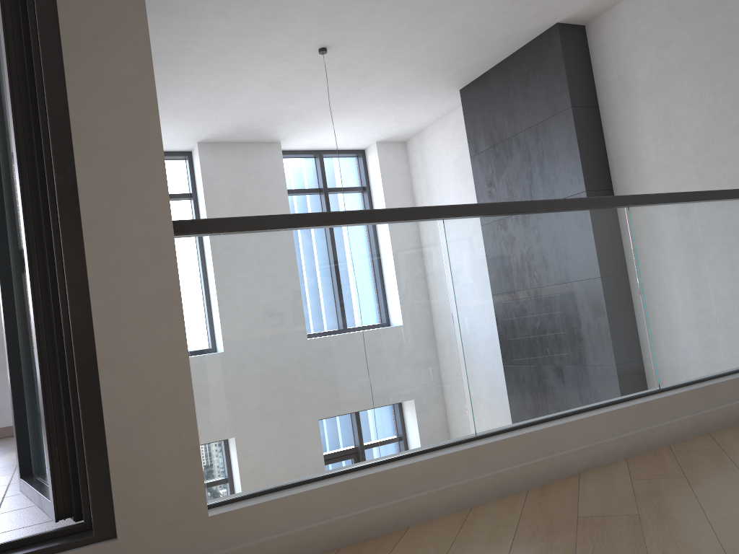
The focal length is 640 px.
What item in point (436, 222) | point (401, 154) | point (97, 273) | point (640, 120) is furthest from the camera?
point (401, 154)

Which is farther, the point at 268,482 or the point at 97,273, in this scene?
the point at 268,482

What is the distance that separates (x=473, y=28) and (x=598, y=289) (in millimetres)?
3346

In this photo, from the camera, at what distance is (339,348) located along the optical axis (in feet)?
7.30

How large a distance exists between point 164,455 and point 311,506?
0.49m

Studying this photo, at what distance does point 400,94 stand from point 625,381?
4623mm

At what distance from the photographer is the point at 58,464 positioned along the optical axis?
1905 millimetres

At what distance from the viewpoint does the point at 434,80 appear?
6426 millimetres

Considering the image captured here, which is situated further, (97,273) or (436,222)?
(436,222)

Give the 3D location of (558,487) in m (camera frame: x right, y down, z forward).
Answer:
(0.69, 0.77, 2.34)

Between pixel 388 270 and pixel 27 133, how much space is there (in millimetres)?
1260

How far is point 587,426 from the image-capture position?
8.34ft

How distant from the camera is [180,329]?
75.2 inches

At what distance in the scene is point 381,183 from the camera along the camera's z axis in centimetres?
829

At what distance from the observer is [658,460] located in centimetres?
250

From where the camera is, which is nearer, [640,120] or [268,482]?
[268,482]

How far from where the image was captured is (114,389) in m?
1.81

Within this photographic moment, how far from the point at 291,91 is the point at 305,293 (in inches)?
174

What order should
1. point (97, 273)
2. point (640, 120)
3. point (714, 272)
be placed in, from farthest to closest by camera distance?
point (640, 120) > point (714, 272) > point (97, 273)

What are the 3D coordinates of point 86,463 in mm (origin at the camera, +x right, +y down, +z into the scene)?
(-790, 520, 1785)

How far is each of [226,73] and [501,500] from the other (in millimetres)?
4483

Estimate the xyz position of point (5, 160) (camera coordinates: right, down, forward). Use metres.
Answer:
(-1.40, -0.45, 2.46)

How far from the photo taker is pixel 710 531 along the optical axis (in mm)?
1740
